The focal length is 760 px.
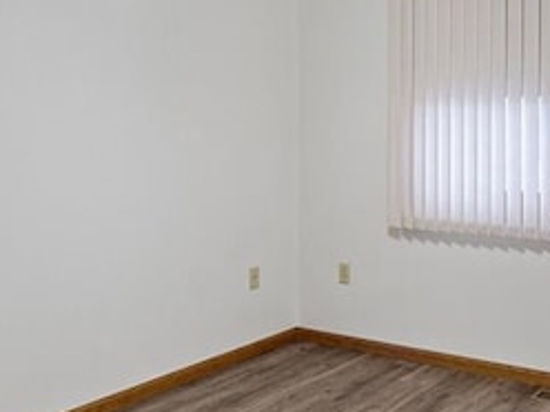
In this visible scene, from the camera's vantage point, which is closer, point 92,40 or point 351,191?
point 92,40

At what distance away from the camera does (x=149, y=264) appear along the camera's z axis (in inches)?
138

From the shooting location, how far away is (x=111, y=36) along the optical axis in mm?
3253

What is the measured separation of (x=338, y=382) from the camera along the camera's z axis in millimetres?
3569

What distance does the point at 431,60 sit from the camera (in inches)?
140

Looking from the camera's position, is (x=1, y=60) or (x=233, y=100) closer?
(x=1, y=60)

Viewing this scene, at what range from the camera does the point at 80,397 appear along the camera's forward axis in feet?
10.8

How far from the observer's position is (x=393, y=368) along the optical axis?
371cm

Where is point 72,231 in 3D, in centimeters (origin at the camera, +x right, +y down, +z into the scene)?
(-78, 9, 320)

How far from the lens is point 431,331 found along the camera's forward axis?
3758 mm

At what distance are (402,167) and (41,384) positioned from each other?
1.83 metres

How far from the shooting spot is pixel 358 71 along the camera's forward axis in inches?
154

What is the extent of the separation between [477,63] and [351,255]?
49.0 inches

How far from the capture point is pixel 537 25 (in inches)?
124

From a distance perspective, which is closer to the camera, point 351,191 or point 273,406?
point 273,406

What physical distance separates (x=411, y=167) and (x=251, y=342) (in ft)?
4.00

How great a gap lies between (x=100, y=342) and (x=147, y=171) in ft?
2.41

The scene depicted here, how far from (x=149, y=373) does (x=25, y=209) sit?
0.96 m

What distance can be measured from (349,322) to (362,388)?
647 mm

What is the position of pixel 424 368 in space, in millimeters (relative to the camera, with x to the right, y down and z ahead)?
(736, 792, 3697)

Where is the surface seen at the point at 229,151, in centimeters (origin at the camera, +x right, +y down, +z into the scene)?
(-21, -27, 385)
